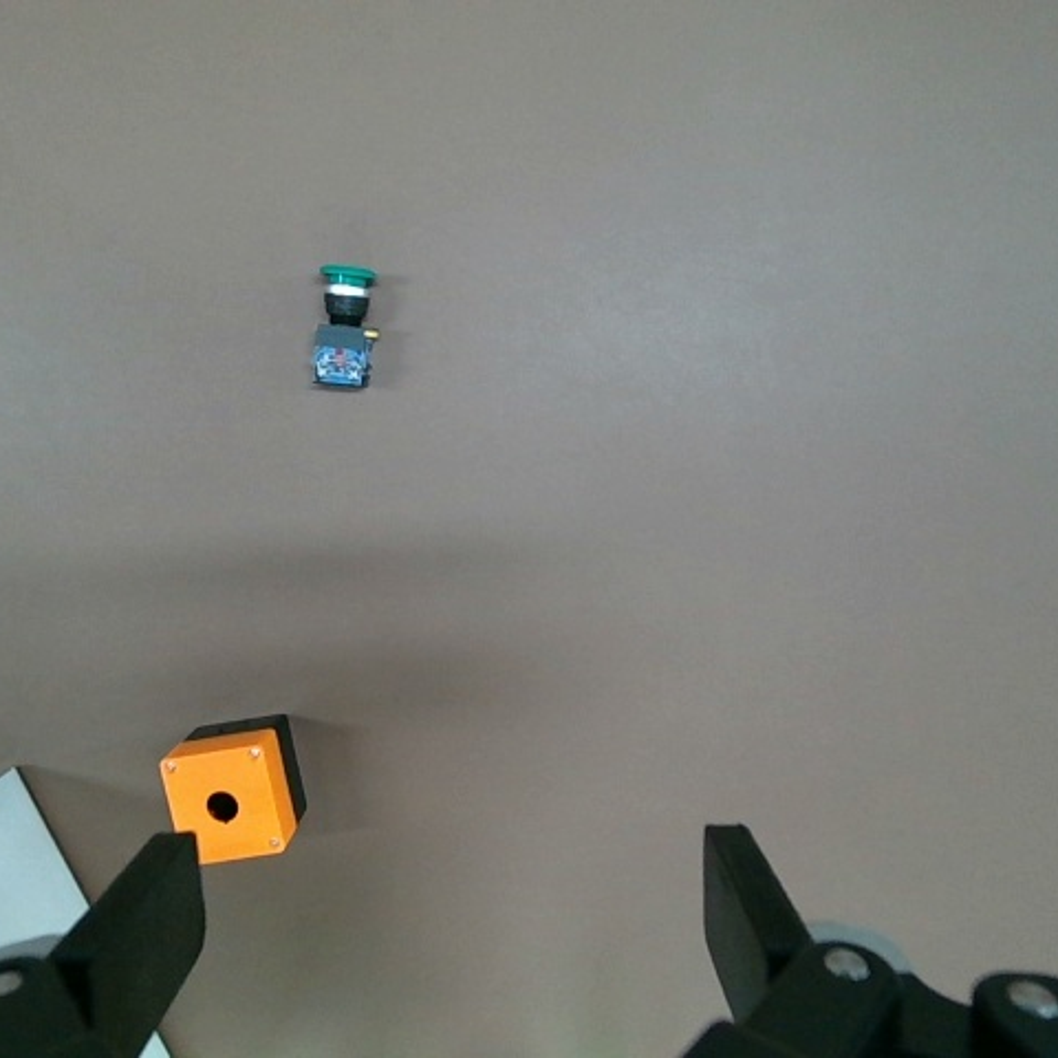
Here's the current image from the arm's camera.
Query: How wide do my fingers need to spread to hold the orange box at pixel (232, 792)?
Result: 86 millimeters
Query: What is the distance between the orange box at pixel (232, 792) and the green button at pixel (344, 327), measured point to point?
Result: 323 millimeters
